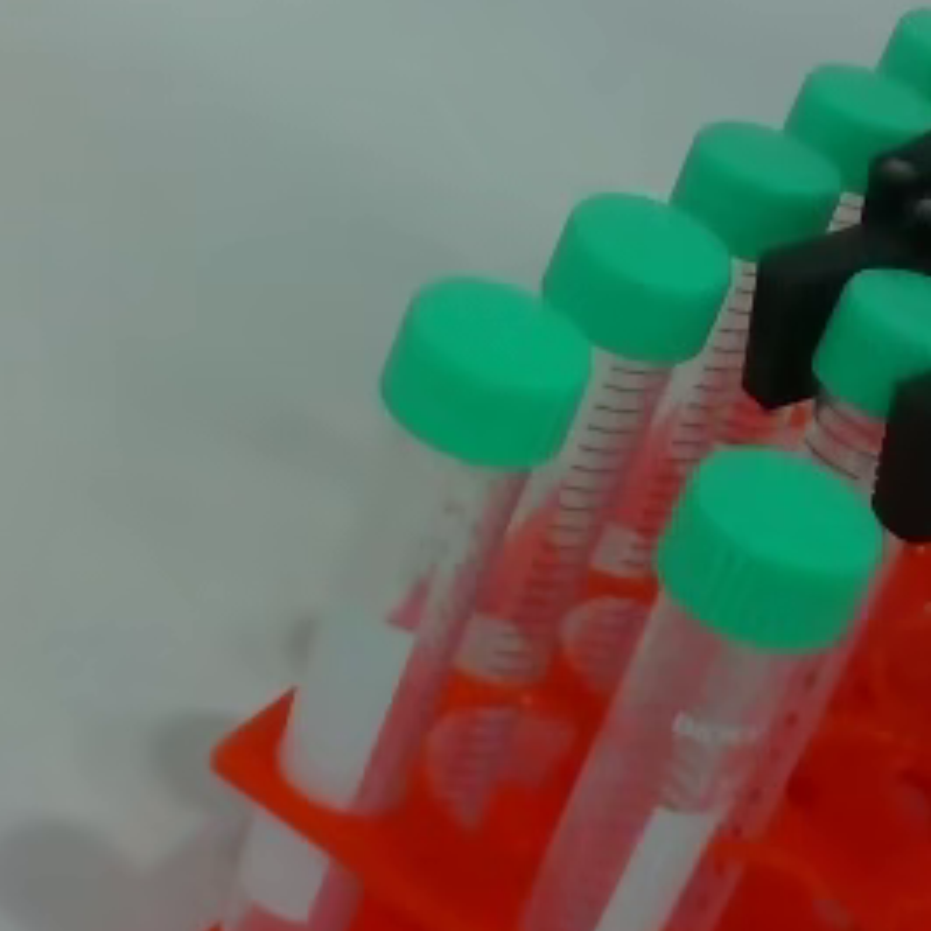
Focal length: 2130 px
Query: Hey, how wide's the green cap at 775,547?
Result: About 0.8 inches
